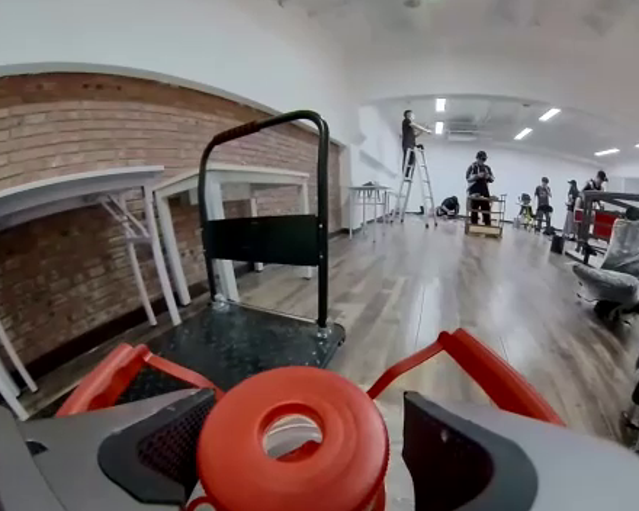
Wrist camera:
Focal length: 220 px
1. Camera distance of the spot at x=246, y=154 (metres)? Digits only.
1.72
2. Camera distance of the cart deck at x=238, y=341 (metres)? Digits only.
0.61
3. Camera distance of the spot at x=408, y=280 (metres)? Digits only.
1.55
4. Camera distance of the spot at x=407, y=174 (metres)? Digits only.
4.81
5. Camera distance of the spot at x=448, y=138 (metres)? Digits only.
5.28
